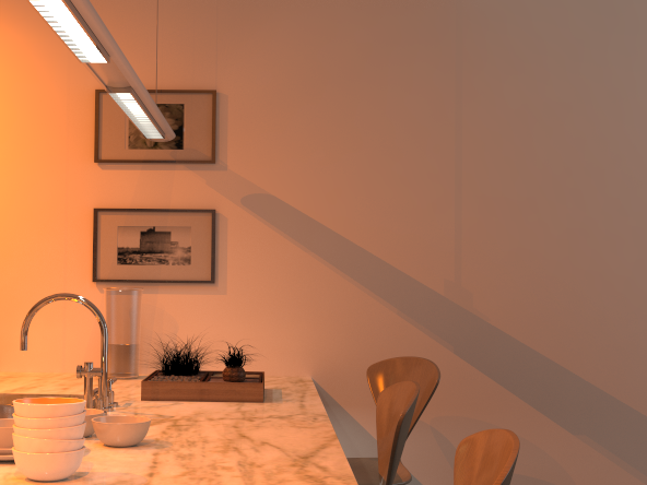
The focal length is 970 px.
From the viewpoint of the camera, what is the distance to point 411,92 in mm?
3970

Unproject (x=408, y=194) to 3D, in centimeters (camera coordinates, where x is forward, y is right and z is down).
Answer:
(395, 34, -19)

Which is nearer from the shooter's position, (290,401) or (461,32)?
(290,401)

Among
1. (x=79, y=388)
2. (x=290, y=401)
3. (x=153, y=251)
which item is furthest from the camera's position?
(x=153, y=251)

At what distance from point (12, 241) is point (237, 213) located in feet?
3.04

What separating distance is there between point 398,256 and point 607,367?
935mm

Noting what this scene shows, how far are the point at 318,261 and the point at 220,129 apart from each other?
0.67 metres

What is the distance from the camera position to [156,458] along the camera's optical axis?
205 cm

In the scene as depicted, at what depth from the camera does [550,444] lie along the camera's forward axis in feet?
12.9

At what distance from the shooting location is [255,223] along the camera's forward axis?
392cm

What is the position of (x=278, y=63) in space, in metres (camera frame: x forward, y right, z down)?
(3.95, -0.19, -0.73)

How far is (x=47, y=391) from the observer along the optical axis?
10.5 ft

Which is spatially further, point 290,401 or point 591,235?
point 591,235

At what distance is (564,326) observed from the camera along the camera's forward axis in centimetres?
397

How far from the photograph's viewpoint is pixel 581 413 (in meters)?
3.96

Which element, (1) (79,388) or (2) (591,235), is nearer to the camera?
(1) (79,388)

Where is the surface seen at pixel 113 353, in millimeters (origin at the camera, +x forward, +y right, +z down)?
(3631, -800, 423)

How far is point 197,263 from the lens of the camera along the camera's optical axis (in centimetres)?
388

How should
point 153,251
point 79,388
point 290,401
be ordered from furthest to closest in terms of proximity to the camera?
point 153,251, point 79,388, point 290,401

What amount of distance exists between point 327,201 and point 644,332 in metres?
1.36

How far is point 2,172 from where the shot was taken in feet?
12.7

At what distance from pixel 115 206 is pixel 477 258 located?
147 centimetres

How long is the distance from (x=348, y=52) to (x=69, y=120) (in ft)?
3.83
